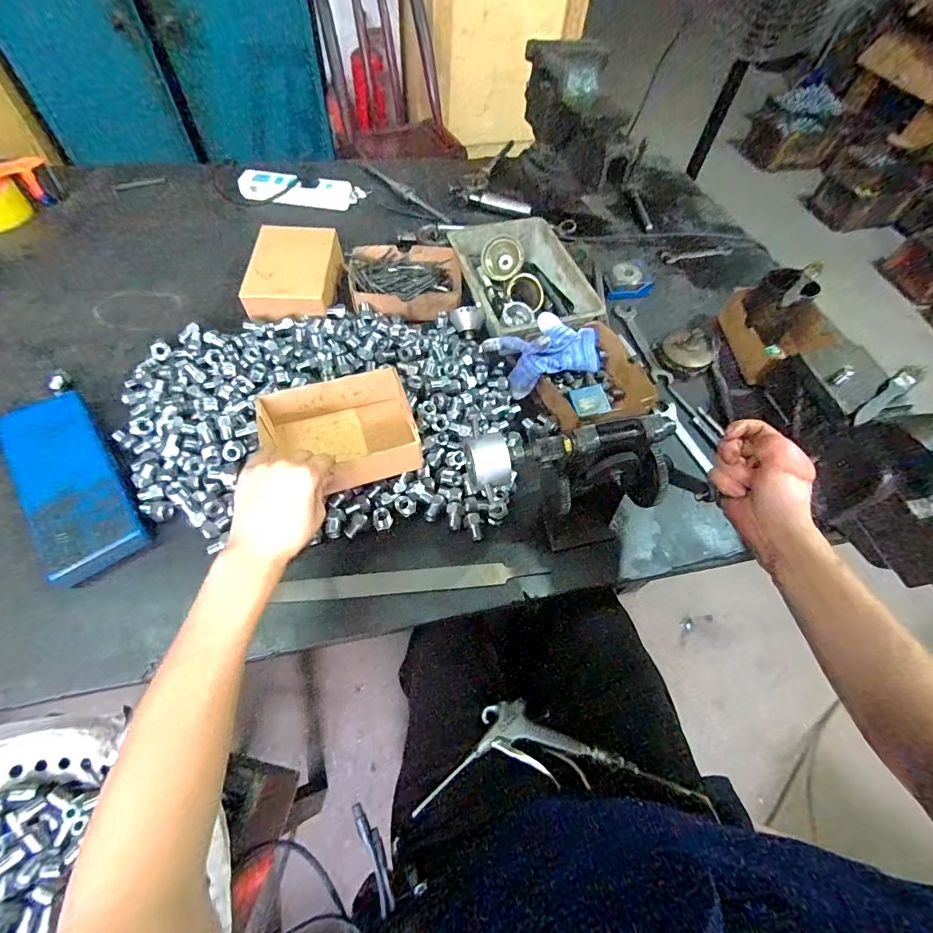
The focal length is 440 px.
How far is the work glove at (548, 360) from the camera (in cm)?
60.8
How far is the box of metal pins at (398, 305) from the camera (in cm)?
70.7
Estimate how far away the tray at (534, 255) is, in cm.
70.6
